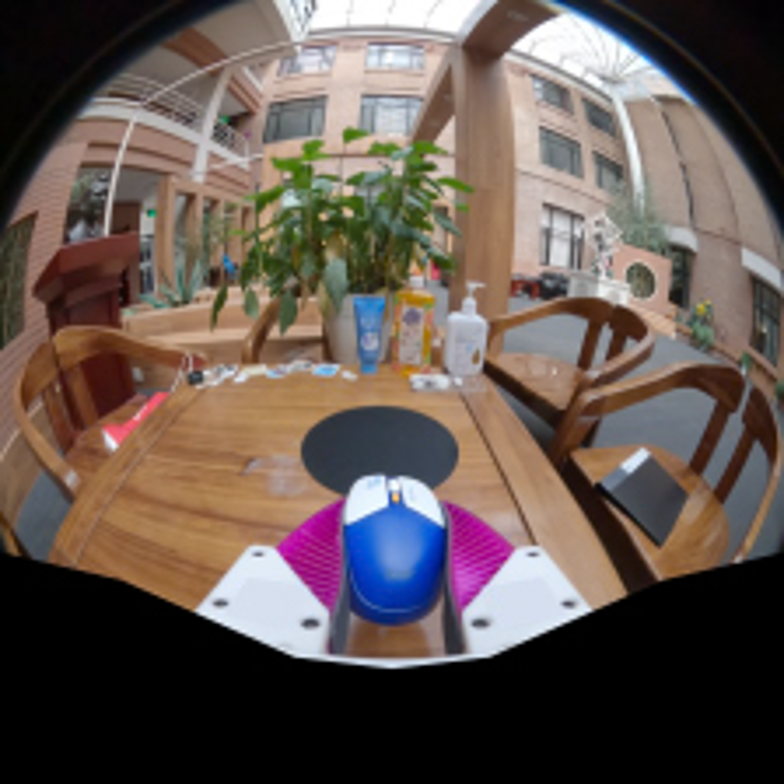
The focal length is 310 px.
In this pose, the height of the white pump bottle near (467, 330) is 151 millimetres.
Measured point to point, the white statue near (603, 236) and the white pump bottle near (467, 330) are 6252 millimetres apart.
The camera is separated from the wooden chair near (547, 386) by 1022 millimetres.
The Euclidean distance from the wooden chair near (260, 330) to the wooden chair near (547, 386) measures 1050 millimetres.
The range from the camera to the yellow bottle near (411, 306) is 584 millimetres.
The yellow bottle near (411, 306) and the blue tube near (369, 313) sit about 84 millimetres from each other.
